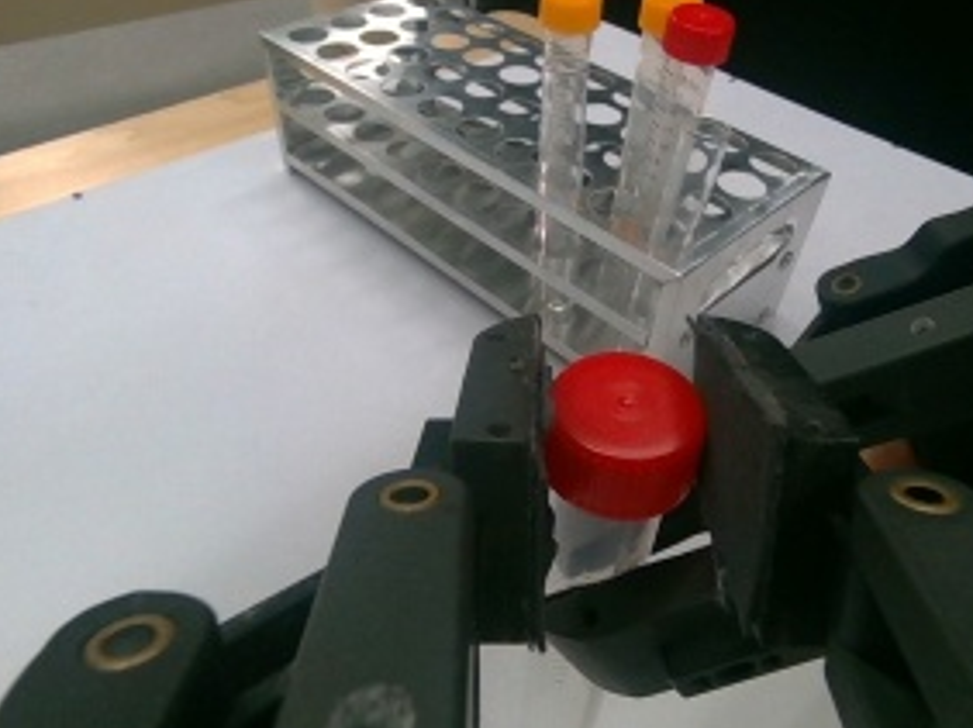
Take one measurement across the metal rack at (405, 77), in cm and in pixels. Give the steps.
Physical size ≈ 26.0 cm
Edges: (271, 70), (779, 302)
Apparent size = sqrt((779 - 271)^2 + (302 - 70)^2) = 558 px
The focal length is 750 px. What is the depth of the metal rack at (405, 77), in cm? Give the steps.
Depth = focal length * physical size / apparent size = 750 * 26.0 / 558 = 34.9 cm
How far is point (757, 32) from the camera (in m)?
1.044
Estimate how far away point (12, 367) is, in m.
0.285
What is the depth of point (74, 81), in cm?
184.9
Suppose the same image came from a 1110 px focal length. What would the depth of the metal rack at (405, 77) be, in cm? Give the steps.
Depth = focal length * physical size / apparent size = 1110 * 26.0 / 558 = 51.7 cm
